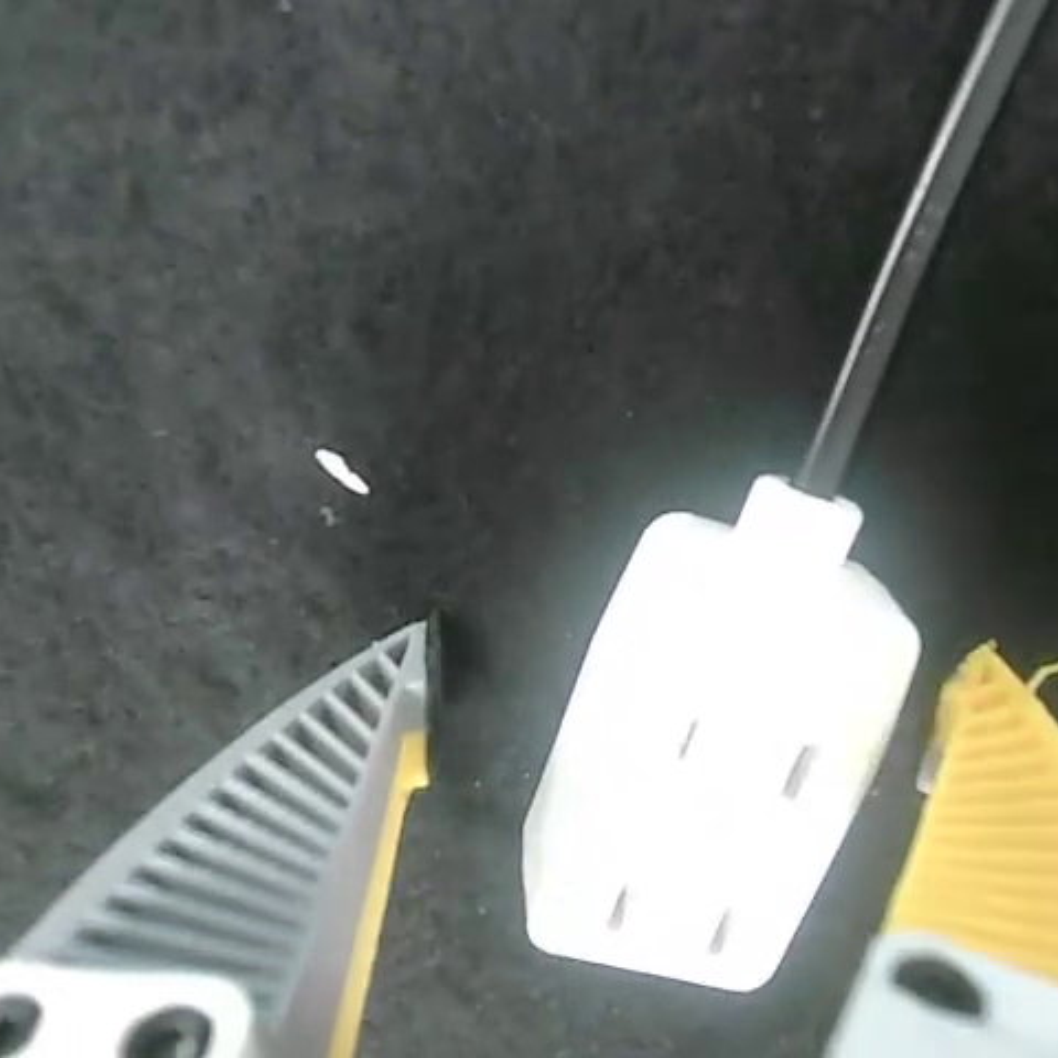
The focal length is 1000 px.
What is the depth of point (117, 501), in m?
0.108
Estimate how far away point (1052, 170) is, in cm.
9.5
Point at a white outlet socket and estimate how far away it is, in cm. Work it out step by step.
Pixel: (728, 750)
Edges: (635, 971), (812, 496)
Size in pixels = sqrt((812 - 635)^2 + (971 - 496)^2) = 507 px
Physical size: about 5.3 cm
Depth = focal length * physical size / size in pixels = 1000 * 5.3 / 507 = 10.5 cm
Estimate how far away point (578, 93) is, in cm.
9.2
